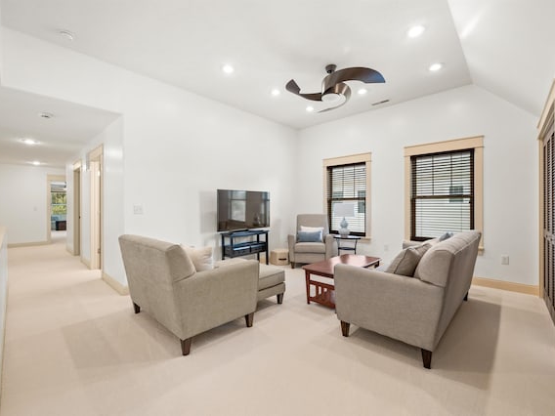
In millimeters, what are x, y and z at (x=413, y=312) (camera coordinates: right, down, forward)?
(1022, 788, 2070)

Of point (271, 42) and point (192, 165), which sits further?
point (192, 165)

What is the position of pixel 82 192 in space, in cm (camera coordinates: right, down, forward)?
(-404, -31, 563)

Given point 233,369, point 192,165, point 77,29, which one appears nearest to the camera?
point 233,369

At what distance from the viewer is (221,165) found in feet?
15.6

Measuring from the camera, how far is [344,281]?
2452mm

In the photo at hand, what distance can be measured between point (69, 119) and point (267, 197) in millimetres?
3267

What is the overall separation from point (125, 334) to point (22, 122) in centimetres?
355

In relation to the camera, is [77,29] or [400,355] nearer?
[400,355]

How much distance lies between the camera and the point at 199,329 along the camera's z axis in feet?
7.56

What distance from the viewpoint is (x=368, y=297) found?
7.57 ft

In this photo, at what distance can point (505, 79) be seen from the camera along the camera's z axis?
317 centimetres

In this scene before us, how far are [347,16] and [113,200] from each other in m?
3.68

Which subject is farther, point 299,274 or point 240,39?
point 299,274

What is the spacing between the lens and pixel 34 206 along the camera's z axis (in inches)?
322

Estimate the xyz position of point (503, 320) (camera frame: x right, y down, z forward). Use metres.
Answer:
(2.36, 1.18, 2.89)

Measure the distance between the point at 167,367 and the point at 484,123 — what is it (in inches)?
196

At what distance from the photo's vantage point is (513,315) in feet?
9.85

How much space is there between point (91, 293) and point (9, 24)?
10.3 feet

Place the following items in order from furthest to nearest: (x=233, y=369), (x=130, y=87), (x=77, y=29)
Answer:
(x=130, y=87), (x=77, y=29), (x=233, y=369)

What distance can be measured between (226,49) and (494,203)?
4.21 meters

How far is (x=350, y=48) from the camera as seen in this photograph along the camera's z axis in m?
3.15

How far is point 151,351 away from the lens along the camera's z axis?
2.28 meters
